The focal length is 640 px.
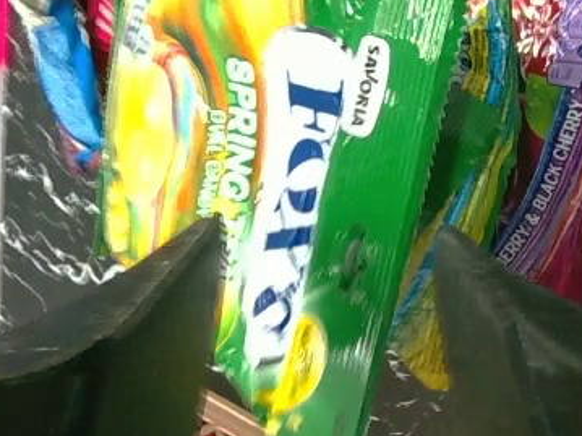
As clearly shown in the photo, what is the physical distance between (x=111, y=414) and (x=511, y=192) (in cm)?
17.5

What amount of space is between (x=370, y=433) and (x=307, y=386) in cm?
16.8

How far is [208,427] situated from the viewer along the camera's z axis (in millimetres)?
371

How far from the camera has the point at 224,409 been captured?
0.386 meters

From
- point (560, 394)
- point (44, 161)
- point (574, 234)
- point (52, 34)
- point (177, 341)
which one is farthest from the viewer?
point (44, 161)

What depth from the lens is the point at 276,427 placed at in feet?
0.593

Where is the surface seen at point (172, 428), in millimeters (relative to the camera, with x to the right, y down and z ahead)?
(-19, 35, 110)

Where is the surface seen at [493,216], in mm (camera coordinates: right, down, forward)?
(65, -1, 200)

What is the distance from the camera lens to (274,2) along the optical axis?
0.161m

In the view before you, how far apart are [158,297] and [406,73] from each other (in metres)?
0.072

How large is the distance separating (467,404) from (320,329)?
0.189 ft

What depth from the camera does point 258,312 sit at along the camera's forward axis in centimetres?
18.2

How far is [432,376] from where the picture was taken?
0.224 m

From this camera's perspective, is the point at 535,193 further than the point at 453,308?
Yes

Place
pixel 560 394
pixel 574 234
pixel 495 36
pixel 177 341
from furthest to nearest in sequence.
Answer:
pixel 574 234, pixel 495 36, pixel 177 341, pixel 560 394

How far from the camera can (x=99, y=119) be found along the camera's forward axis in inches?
13.23

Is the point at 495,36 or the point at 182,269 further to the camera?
the point at 495,36

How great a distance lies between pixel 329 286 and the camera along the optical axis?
0.529 ft

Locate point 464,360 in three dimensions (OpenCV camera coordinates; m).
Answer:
(0.031, 0.025, 0.114)

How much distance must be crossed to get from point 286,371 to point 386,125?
0.074m

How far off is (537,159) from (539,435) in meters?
0.155

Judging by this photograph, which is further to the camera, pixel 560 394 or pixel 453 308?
pixel 453 308

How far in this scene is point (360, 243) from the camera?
152mm
